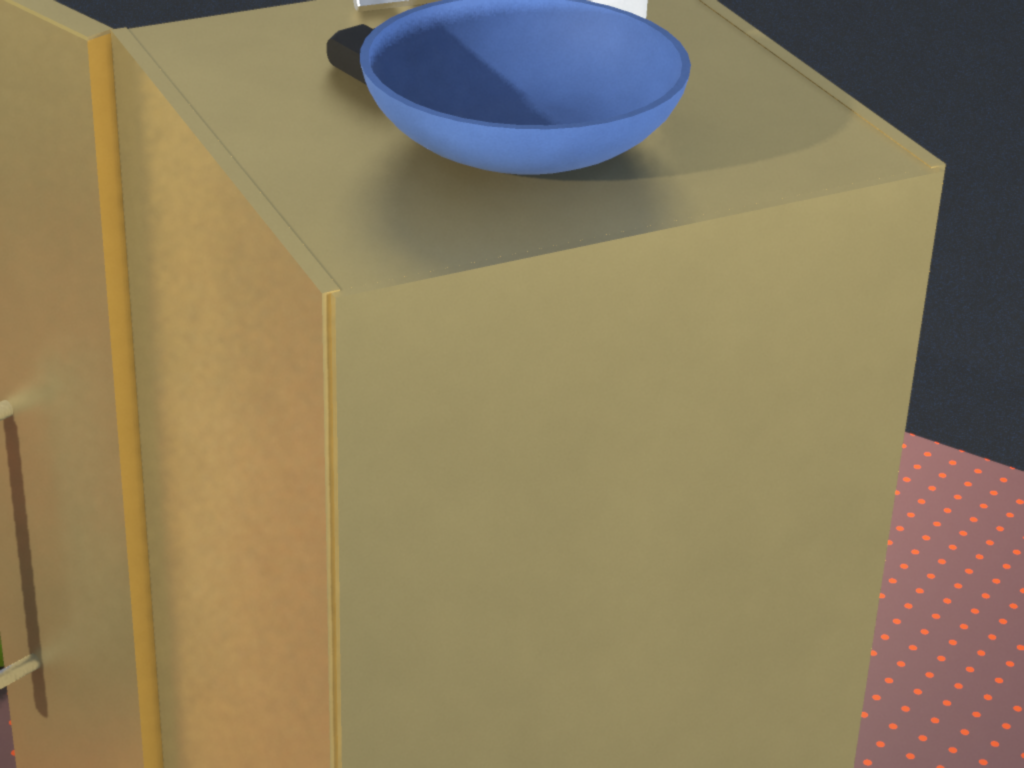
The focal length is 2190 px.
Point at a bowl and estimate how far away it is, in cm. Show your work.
Pixel: (524, 81)
Endpoints: (368, 87), (684, 87)
Span in pixels = 684 - 368 = 316 px
True span ≈ 10.6 cm
Distance from the camera = focal length * true span / span in pixels = 2190 * 10.6 / 316 = 73.5 cm
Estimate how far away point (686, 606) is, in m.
0.814
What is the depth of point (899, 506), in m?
1.561
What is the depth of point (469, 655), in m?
0.777
